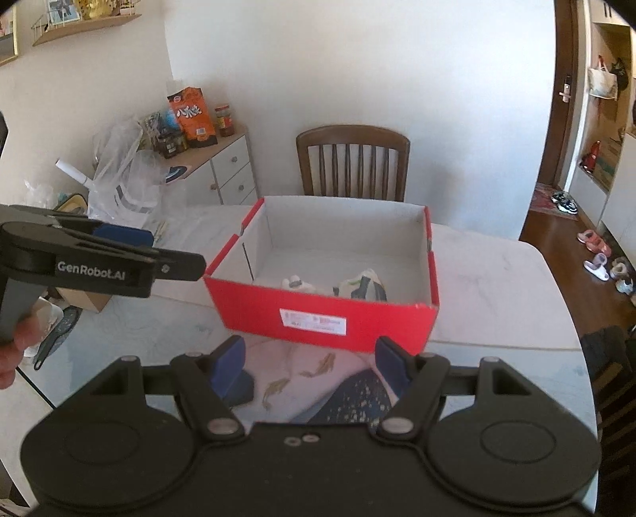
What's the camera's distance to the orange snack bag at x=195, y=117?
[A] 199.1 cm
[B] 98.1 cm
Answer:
[B]
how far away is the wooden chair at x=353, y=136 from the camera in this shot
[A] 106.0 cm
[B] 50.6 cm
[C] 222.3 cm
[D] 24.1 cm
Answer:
[A]
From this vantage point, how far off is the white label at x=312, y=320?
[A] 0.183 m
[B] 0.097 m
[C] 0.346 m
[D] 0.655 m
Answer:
[C]
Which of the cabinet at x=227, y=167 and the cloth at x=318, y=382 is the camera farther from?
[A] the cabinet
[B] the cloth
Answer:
[A]
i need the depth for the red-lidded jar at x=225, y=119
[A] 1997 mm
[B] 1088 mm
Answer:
[B]
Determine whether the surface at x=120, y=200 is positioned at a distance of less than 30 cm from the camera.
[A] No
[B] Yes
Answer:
[A]
